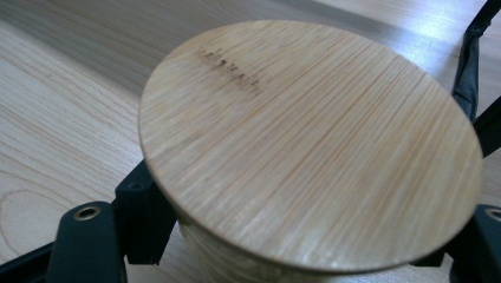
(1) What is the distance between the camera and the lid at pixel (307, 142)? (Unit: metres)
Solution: Roughly 0.044 m from the viewpoint.
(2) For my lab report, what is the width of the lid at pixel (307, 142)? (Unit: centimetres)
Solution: 5.8 cm, roughly.
